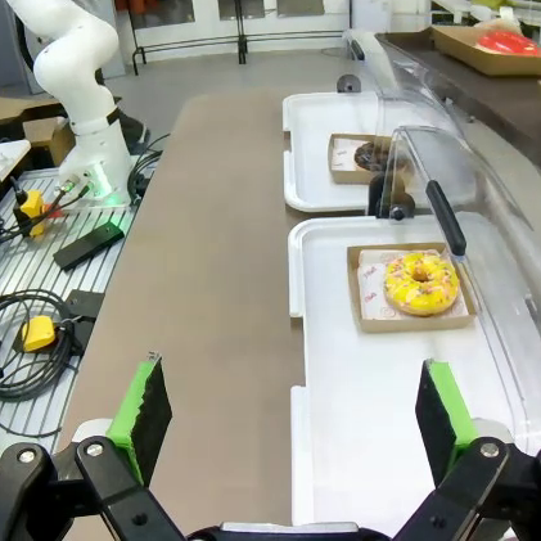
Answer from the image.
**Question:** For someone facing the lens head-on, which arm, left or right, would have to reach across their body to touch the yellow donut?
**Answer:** right

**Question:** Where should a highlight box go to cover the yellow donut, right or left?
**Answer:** right

